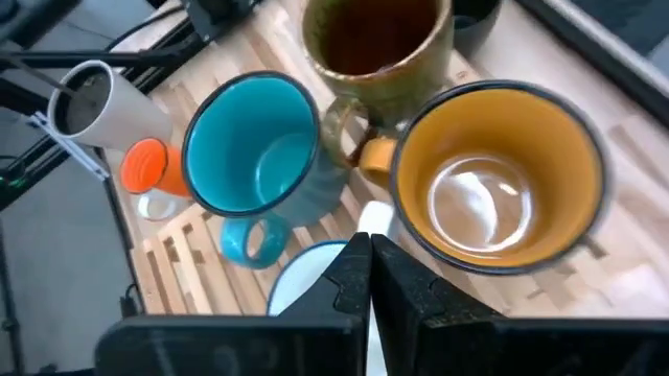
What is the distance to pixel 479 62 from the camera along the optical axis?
47.9 centimetres

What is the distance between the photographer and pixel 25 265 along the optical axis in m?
1.658

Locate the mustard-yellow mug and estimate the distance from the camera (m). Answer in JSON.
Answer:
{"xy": [500, 172], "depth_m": 0.249}

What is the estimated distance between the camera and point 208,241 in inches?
13.39

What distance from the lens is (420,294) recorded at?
66 millimetres

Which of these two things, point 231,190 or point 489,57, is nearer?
point 231,190

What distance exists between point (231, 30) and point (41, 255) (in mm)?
1743

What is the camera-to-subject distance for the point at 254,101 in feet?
0.856

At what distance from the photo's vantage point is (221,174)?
0.267m

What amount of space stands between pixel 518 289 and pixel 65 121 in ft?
2.061

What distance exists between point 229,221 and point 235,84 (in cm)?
10.2

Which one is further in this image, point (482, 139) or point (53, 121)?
point (53, 121)

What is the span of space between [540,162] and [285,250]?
8.57 inches

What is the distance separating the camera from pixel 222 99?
0.254 metres

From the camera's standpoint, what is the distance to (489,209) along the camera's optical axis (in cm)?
25.1

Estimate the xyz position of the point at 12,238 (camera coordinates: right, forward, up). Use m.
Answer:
(-1.685, 1.734, -0.254)

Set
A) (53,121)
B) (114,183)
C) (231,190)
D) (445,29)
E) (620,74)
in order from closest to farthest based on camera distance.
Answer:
1. (445,29)
2. (231,190)
3. (620,74)
4. (53,121)
5. (114,183)

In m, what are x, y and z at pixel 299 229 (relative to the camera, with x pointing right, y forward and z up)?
(-0.035, 0.318, -0.037)
